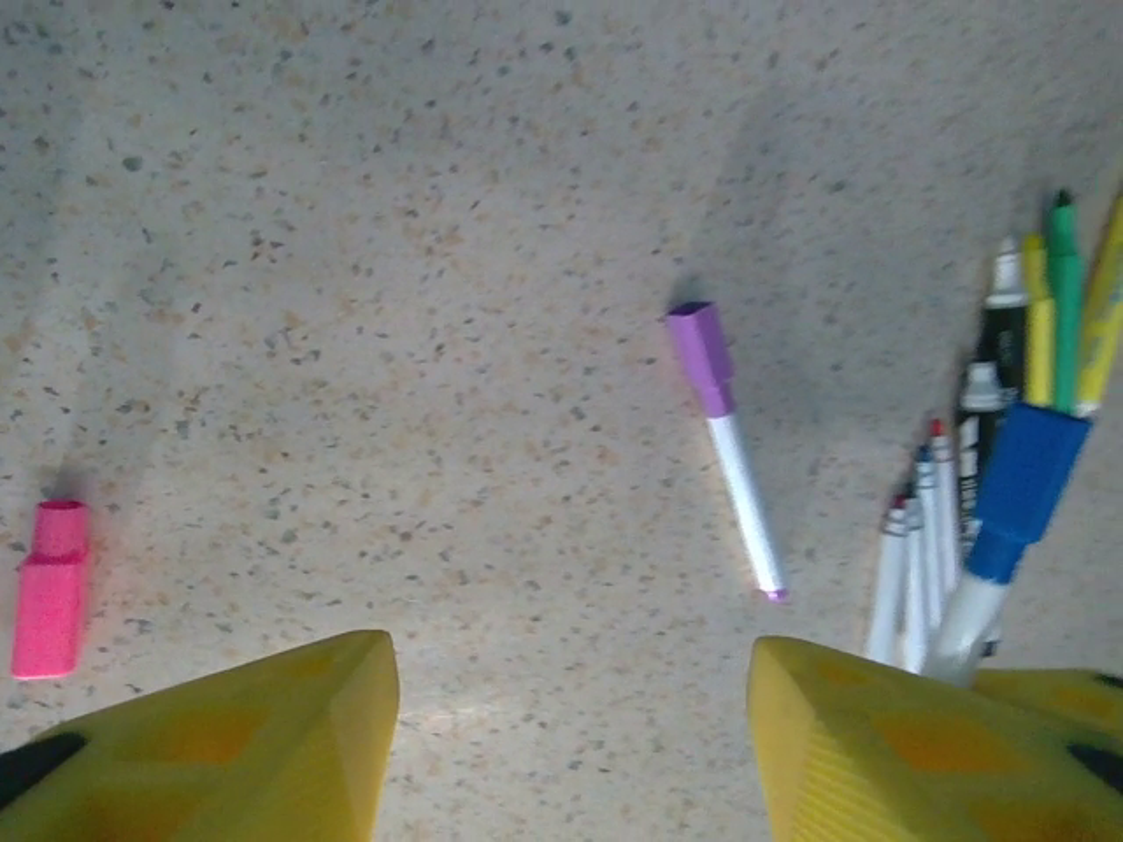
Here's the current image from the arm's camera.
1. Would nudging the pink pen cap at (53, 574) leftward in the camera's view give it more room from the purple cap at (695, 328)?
yes
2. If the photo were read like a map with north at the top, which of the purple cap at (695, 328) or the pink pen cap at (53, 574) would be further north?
the purple cap
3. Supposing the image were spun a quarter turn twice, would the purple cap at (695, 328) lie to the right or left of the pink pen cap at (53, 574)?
left
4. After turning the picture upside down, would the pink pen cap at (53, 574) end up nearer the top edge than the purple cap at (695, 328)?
yes
